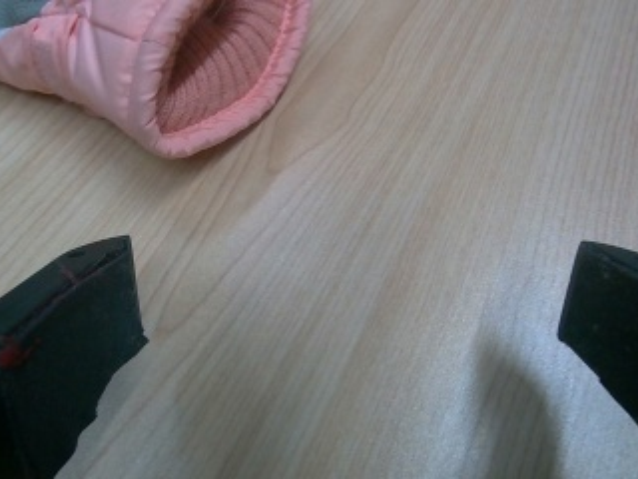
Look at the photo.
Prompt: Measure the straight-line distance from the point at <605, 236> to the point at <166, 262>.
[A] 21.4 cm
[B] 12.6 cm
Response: B

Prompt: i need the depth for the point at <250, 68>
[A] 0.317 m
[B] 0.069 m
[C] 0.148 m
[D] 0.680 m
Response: C

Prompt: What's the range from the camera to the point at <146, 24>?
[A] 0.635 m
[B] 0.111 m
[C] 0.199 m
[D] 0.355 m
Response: B

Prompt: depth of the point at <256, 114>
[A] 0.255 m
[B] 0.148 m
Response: B

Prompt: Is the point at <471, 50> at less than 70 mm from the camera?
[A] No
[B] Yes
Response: A

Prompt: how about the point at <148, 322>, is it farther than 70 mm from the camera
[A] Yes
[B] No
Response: A

